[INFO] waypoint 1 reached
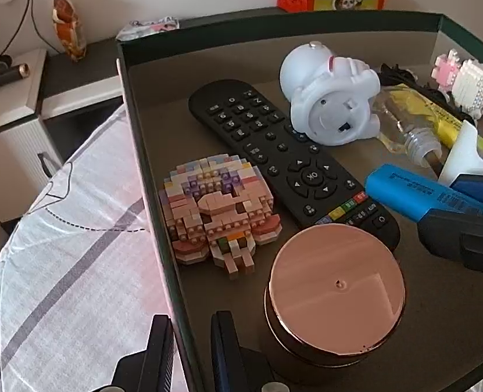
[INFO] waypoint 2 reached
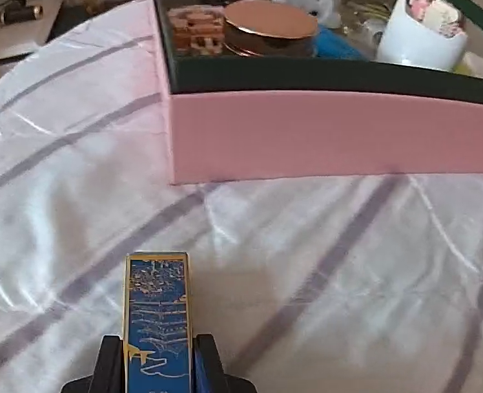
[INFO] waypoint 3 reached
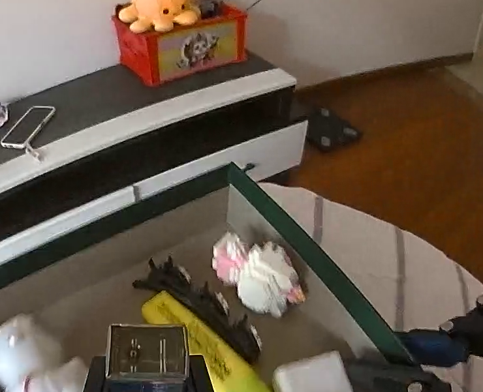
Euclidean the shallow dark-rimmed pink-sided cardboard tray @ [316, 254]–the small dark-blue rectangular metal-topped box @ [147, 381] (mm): 142
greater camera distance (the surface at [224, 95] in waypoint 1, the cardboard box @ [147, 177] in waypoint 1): surface at [224, 95] in waypoint 1
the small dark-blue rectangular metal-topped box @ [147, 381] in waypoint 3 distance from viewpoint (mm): 90
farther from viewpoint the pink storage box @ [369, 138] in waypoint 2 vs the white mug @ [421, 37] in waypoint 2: white mug
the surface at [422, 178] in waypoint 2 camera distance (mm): 193
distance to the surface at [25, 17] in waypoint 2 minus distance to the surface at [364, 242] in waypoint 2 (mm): 755
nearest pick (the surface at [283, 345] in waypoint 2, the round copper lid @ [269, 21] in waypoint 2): surface at [283, 345] in waypoint 2
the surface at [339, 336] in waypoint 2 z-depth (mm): 128
